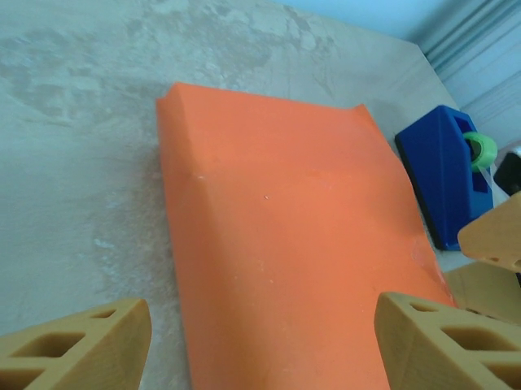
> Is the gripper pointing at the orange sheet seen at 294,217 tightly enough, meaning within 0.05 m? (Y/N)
Y
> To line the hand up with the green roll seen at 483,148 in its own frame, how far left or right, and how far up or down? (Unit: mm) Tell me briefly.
It's 236 mm to the right and 31 mm down.
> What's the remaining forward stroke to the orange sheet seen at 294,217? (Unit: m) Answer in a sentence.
The gripper's remaining advance to be level with the orange sheet seen at 294,217 is 0.069 m.
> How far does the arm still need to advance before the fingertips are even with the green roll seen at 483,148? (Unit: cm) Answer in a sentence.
Measured along the approach axis, the fingertips are short of the green roll seen at 483,148 by 25.0 cm.
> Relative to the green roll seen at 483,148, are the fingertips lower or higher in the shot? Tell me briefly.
The fingertips are lower in the shot.
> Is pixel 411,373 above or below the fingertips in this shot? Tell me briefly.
In the shot, pixel 411,373 is below the fingertips.
